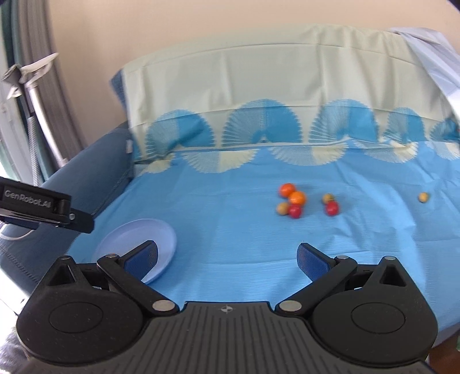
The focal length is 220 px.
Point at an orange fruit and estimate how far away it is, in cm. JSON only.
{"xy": [297, 196], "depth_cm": 43.6}
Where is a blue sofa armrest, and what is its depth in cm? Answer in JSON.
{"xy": [98, 174], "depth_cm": 54.9}
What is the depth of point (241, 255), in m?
0.376
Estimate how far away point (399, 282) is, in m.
0.062
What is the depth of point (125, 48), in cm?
68.3
